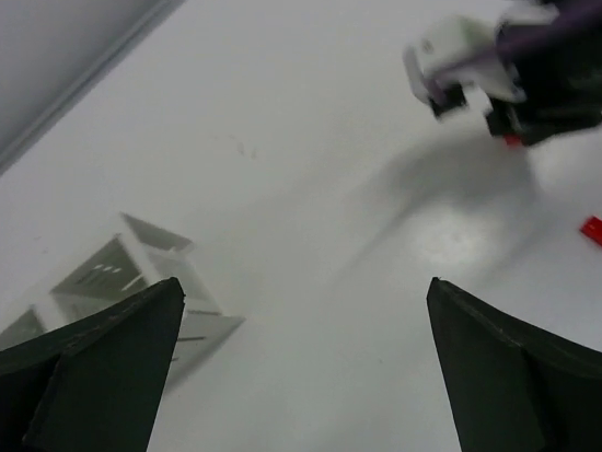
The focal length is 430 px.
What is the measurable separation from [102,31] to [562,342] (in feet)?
2.10

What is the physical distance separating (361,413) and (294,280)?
5.65 inches

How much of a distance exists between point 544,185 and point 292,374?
0.31m

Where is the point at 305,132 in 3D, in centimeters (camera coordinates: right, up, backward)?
(0.6, 10.3, -48.0)

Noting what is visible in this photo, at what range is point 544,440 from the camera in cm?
6.9

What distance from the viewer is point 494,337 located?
9.1 centimetres

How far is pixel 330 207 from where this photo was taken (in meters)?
0.45

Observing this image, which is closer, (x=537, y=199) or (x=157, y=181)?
(x=537, y=199)

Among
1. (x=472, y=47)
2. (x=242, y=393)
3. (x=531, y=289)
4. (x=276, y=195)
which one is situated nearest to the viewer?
(x=472, y=47)

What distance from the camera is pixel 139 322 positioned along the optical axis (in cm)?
11.7

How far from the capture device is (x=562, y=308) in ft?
1.24

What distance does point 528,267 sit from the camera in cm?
39.2

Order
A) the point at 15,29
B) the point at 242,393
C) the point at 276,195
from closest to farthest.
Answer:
1. the point at 242,393
2. the point at 276,195
3. the point at 15,29

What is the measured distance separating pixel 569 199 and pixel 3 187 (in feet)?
2.15

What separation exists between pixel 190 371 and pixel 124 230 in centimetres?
17.7

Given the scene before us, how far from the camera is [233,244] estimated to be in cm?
46.8

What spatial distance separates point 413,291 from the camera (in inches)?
16.23

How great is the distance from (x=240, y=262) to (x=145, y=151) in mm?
186

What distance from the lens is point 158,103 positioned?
0.54m

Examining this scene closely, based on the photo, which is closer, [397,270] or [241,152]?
[397,270]

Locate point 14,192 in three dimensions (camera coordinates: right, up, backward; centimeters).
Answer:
(-36.0, 4.2, -55.5)

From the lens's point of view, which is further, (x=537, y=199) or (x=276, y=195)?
(x=276, y=195)

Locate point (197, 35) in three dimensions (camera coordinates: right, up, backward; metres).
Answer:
(-0.129, 0.238, -0.546)
